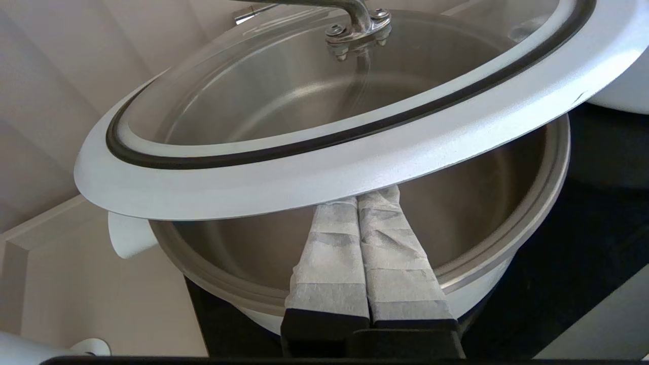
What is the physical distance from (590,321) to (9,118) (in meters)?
0.558

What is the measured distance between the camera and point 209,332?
0.295 metres

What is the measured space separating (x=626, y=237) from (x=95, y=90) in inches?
21.11

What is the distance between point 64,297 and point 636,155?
60.3 cm

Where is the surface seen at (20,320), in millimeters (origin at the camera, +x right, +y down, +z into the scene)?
(-323, 141, 345)

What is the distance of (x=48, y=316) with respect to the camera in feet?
1.116

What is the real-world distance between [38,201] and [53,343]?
18.7 cm

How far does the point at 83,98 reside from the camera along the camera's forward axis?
35.7cm

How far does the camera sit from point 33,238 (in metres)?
0.398

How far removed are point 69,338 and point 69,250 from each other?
0.373 feet

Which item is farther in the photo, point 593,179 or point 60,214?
point 60,214

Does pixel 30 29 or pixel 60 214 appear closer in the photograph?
pixel 30 29

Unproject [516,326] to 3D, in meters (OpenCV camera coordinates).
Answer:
(0.149, 0.109, 0.253)

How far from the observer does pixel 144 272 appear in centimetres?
34.9

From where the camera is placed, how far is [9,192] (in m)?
0.384

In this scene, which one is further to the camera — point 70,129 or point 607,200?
point 70,129

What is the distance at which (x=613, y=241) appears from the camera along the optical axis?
0.277 metres

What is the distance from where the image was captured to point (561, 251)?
281 millimetres

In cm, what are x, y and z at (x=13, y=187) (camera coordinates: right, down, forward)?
(-36.5, 0.1, 38.1)

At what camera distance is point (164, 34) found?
0.356 metres

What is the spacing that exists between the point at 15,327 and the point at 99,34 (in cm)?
31.3
